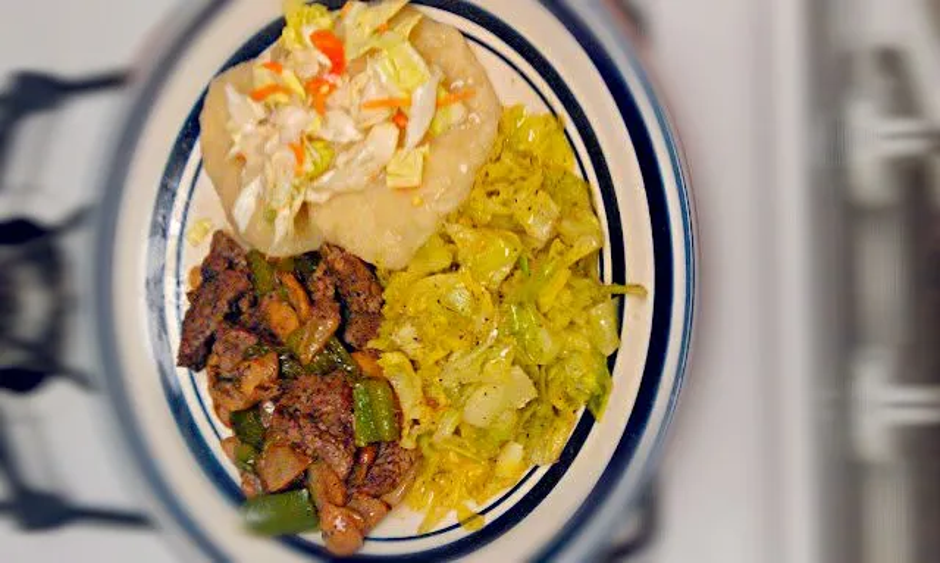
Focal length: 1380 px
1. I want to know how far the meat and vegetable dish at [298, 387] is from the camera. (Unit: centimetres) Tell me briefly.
Estimated at 58.3 cm.
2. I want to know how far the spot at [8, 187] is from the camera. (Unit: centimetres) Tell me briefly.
Estimated at 65.5 cm.
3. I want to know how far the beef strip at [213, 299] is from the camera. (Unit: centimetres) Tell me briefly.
Estimated at 59.0 cm.
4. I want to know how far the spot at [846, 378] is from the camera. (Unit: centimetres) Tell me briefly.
Estimated at 51.8 cm.
